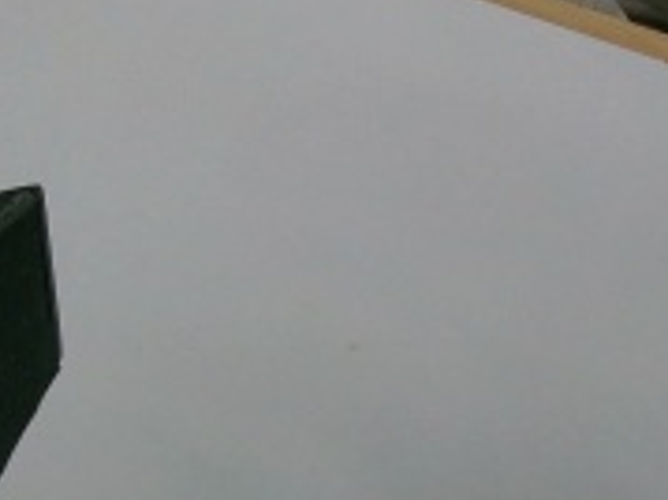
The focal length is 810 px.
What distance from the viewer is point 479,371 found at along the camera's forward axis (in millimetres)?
213

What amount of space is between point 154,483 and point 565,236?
152 mm

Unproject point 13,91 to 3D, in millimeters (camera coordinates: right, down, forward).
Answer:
(-113, -56, 281)

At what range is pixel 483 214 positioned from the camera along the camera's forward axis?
10.47 inches

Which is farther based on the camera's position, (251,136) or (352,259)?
(251,136)

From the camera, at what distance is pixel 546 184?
286 mm

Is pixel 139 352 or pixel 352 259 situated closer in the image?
pixel 139 352

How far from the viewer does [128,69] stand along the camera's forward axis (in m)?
0.303

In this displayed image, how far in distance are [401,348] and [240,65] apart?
0.508 ft

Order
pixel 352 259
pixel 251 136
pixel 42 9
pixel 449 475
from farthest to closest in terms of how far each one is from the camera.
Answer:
pixel 42 9, pixel 251 136, pixel 352 259, pixel 449 475

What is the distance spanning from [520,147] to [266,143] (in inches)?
3.79

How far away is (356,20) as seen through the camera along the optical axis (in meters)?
0.367

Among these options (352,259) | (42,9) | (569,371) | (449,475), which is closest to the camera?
(449,475)

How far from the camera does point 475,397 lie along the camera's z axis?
206 millimetres

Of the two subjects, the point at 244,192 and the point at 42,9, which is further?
the point at 42,9

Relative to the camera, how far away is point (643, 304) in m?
0.243

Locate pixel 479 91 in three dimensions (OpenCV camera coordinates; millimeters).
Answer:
(60, -66, 331)

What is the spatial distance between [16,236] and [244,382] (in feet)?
0.378

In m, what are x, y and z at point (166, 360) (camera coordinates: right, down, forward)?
(-0.041, 0.026, 0.200)

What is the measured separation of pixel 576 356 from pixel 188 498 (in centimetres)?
11.0

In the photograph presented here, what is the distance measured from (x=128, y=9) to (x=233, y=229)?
0.499 feet

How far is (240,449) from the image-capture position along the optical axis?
7.24 inches

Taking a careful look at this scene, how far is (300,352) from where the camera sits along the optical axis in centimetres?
20.9
